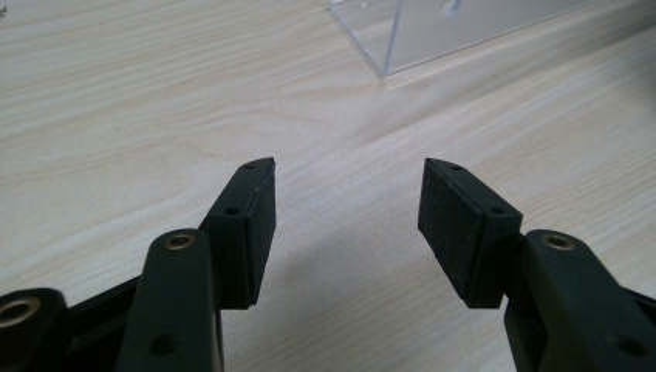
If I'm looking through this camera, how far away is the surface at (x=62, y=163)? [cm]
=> Its depth is about 14.5 cm.
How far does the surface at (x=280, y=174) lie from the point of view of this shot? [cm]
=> It's about 14.5 cm away.
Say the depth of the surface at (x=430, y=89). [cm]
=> The camera is 17.0 cm from the surface at (x=430, y=89).
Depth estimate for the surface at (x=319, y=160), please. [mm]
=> I'd estimate 148 mm.
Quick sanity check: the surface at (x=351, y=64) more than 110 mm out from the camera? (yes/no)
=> Yes
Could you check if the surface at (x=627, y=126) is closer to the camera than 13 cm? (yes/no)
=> No
